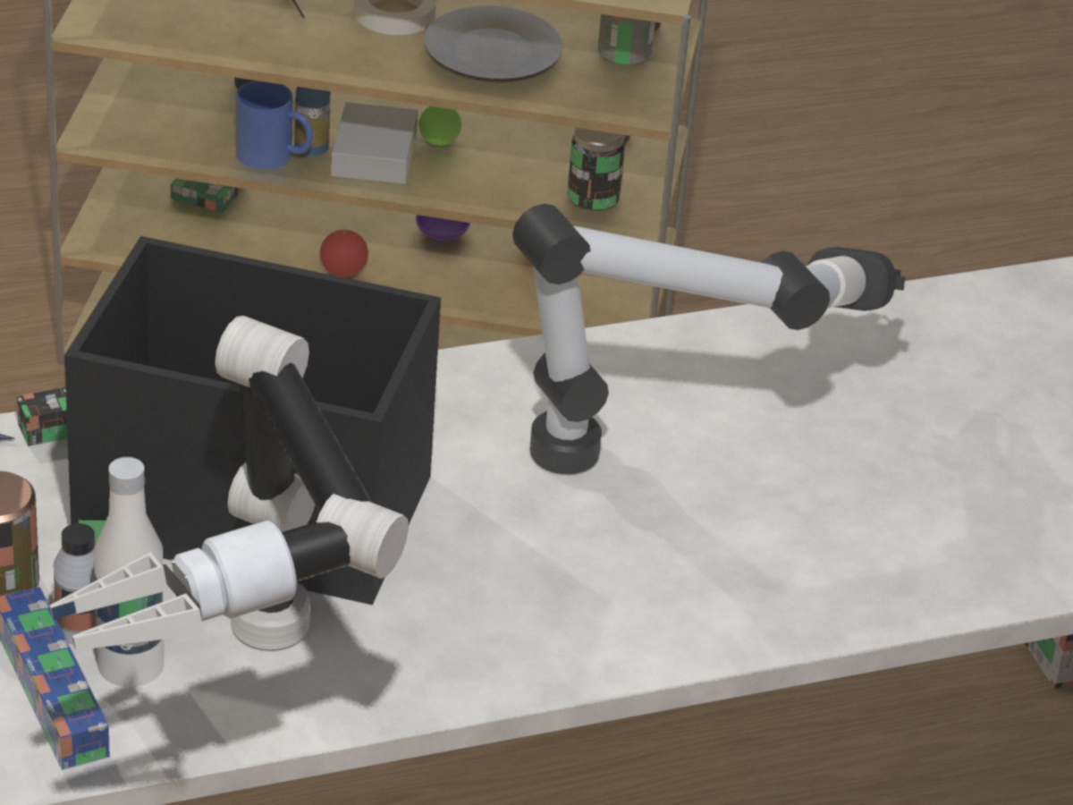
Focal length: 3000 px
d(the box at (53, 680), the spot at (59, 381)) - 1.76 metres
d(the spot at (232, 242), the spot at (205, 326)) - 1.44 metres
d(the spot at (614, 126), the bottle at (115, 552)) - 1.54 metres
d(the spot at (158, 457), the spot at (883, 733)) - 1.44 metres
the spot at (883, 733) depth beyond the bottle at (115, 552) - 1.29 metres
